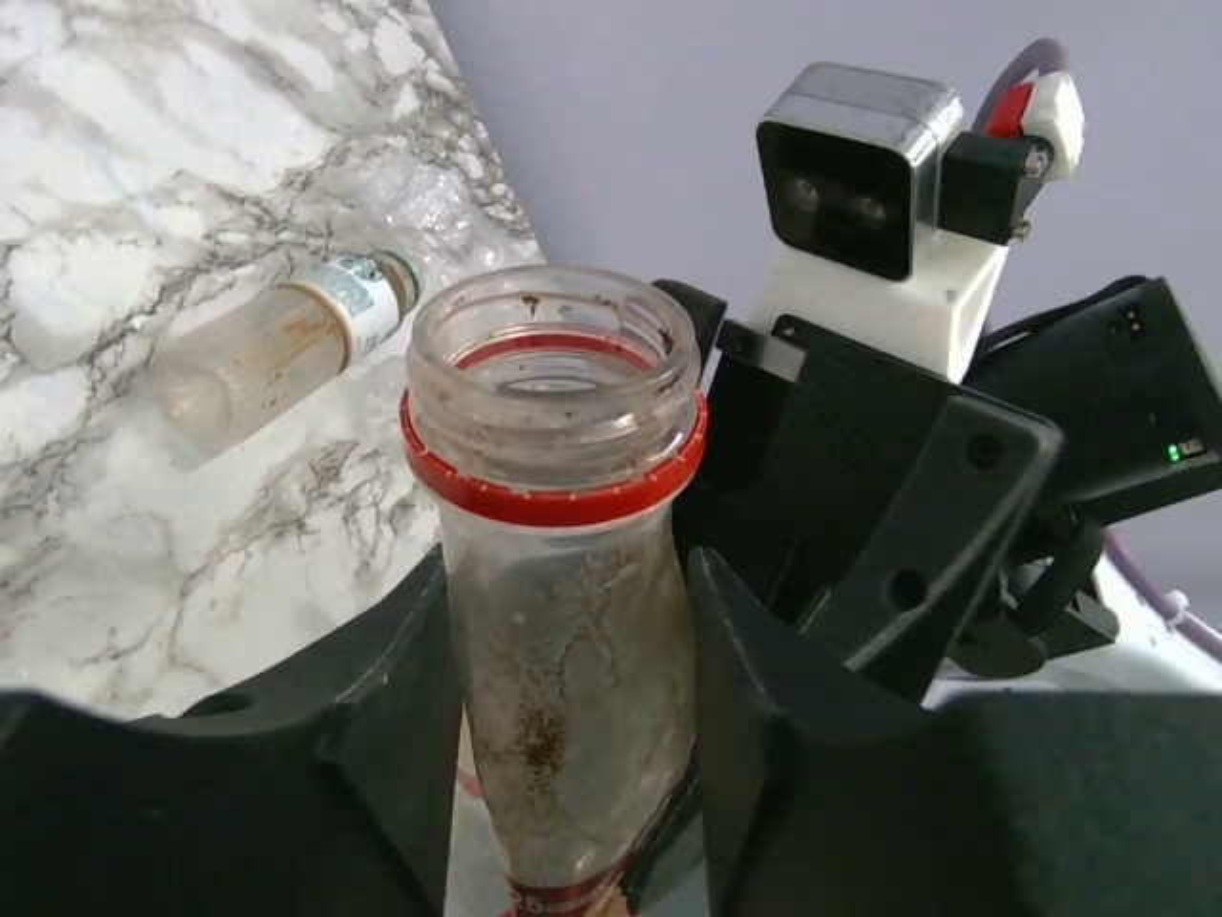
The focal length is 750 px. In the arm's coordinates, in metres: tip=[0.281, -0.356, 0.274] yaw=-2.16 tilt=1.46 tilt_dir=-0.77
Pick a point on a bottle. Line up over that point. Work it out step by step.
Bottle: at (226, 377)
Spot straight below the gripper: (8, 698)
Offset right in the image ≈ 0.019 m
Offset up in the image ≈ 0.134 m
Image right, in the arm's axes = (cos(yaw), sin(yaw)) = (cos(-2.16), sin(-2.16)) = (-0.556, -0.831)
Image up, in the arm's axes = (-sin(yaw), cos(yaw)) = (0.831, -0.556)
Move = offset right * image right + offset up * image up = 0.019 * (-0.556, -0.831) + 0.134 * (0.831, -0.556) = (0.101, -0.090) m
Target = tip + move = (0.281, -0.356) + (0.101, -0.090) = (0.382, -0.446) m
Length of the move = sqrt(0.101^2 + (-0.090)^2) = 0.135 m
Already lined up (within 0.02 m)? 0.135 >= 0.02, so no
